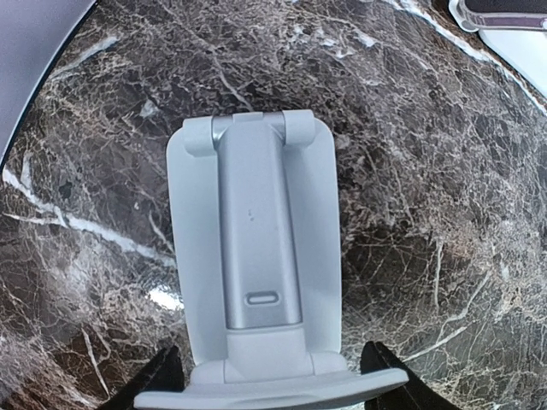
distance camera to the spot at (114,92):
12 cm
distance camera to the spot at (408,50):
12 cm
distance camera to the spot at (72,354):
12 cm
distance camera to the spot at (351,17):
12 cm
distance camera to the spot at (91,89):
11 cm
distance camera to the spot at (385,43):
12 cm
